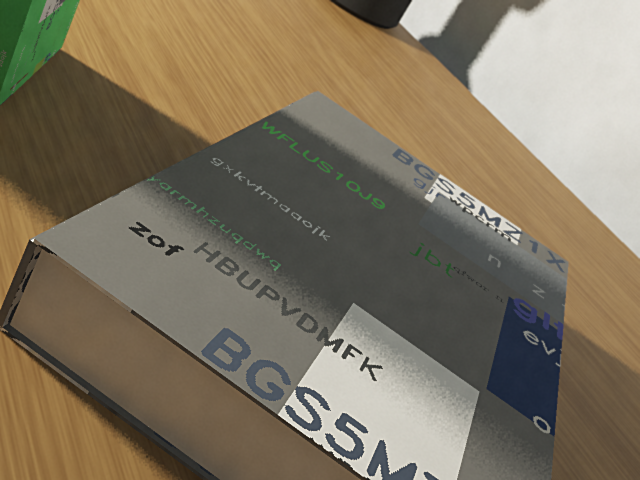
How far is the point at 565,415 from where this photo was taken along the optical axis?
0.274 m

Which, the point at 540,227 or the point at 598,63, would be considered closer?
the point at 540,227

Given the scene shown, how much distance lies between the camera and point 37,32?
0.809ft

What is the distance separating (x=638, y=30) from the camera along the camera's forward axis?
0.544 metres

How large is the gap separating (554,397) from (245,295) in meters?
0.099

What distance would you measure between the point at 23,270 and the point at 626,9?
1.678 feet

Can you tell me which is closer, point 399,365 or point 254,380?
point 254,380

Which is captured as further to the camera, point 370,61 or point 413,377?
point 370,61

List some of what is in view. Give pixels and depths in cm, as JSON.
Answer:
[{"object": "book", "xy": [305, 311], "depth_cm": 19.1}]

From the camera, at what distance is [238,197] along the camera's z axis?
21.9 centimetres

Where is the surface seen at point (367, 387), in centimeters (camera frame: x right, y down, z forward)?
(1.1, 3.5, 18.0)

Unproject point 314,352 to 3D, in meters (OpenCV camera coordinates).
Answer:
(-0.001, 0.026, 0.180)

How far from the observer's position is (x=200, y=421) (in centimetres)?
16.7

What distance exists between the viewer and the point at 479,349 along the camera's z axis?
0.221 m

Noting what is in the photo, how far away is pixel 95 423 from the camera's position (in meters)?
0.167

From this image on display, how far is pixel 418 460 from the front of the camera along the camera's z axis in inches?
6.62

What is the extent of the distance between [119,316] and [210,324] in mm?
19

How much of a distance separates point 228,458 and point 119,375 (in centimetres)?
3.0
